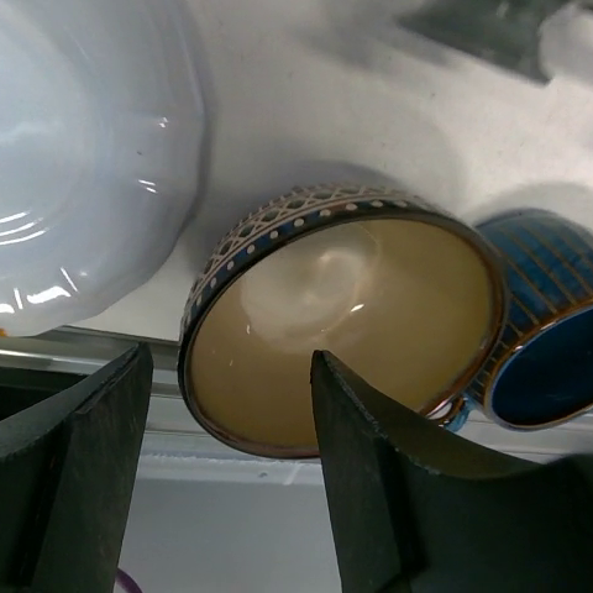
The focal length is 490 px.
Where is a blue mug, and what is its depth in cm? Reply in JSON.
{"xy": [570, 349], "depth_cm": 23.4}
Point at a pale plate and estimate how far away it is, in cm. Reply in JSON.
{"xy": [30, 132], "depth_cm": 14.6}
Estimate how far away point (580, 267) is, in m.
0.17
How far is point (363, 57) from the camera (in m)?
0.16
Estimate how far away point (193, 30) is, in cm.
14.5
